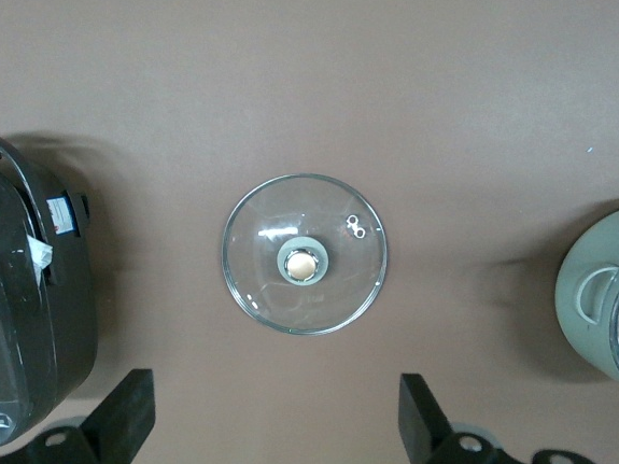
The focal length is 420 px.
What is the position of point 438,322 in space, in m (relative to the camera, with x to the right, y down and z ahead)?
(0.192, 0.135, 0.620)

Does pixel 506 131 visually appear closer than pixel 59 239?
No

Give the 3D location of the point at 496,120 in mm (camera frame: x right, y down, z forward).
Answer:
(255, -153, 571)

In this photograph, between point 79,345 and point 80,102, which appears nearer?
point 79,345

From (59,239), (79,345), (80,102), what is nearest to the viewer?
(59,239)

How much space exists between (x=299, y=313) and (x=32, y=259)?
0.35 meters

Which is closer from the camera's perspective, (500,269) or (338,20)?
(338,20)

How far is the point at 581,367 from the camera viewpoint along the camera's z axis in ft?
2.04

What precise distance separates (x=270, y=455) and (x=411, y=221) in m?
0.44

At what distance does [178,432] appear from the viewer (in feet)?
2.19

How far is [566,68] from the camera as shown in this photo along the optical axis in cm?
55.8

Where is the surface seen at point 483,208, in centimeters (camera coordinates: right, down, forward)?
(24.6, -3.3, 59.1)

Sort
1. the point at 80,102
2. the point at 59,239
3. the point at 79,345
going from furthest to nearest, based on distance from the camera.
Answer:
the point at 80,102
the point at 79,345
the point at 59,239

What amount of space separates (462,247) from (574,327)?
173 mm

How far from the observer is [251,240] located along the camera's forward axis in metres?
0.61

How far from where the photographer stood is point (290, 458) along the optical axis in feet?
2.19

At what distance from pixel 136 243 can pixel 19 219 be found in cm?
17.2

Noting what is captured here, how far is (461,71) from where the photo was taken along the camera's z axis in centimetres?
56.3

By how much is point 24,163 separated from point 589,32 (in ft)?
2.38

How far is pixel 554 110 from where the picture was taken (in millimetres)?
567

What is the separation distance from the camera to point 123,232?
616 millimetres

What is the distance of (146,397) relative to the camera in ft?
0.47

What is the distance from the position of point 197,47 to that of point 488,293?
21.23 inches
